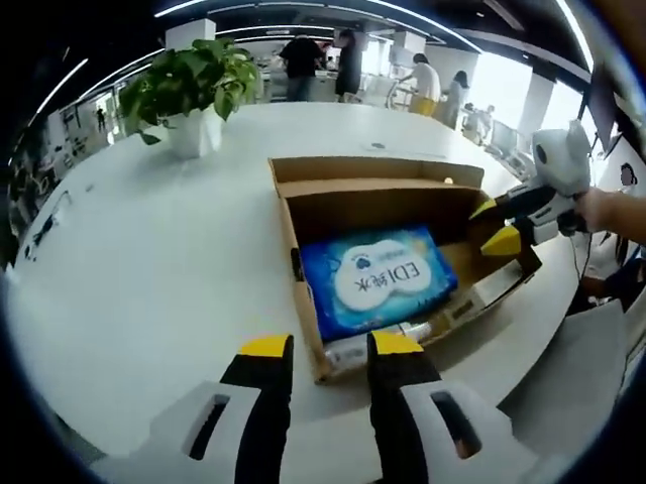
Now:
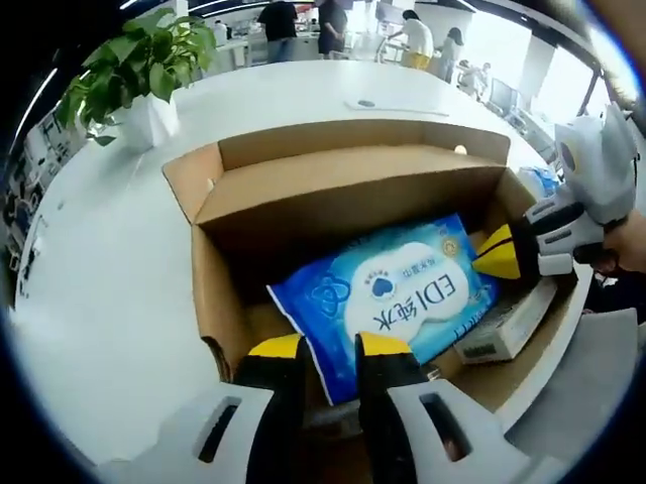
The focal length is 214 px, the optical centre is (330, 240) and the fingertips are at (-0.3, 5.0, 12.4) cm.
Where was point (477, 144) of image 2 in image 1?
[460, 175]
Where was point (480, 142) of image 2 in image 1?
[462, 174]
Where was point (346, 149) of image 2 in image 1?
[363, 178]
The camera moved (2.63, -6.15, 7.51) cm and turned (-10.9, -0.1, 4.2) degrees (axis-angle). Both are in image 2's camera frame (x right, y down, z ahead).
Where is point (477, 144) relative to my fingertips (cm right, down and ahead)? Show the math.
Same point in image 1: (460, 175)
Lens distortion: too large to triangulate
Depth by eye ≈ 20.1 cm
Right of the camera ≈ 18.5 cm
Down from the camera ≈ -12.0 cm
Offset = (right, down, depth) - fingertips = (18.5, -12.0, 20.1) - (-0.3, 5.0, 12.4) = (18.8, -17.0, 7.7) cm
If I closed now, would that point be between the fingertips? no
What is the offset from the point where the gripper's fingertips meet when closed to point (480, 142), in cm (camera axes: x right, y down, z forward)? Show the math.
Same point in image 1: (462, 174)
Lens distortion: too large to triangulate
Depth by eye ≈ 19.6 cm
Right of the camera ≈ 18.7 cm
Down from the camera ≈ -12.2 cm
Offset = (right, down, depth) - fingertips = (18.7, -12.2, 19.6) - (-0.3, 5.0, 12.4) = (19.0, -17.2, 7.2) cm
If I closed now, would that point be between the fingertips? no
